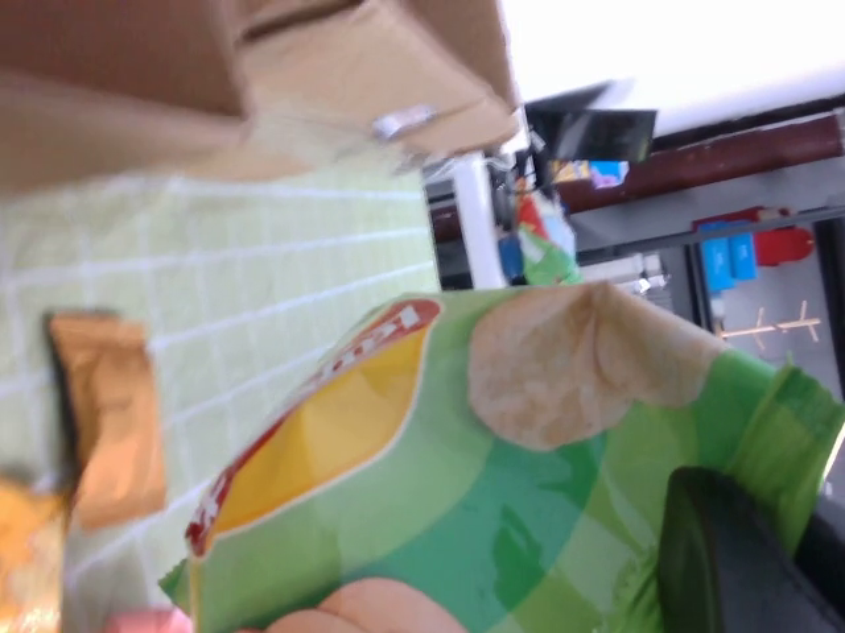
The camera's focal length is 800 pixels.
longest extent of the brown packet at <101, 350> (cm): 10.5
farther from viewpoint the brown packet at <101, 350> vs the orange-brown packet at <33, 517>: brown packet
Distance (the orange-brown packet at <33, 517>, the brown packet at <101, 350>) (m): 0.092
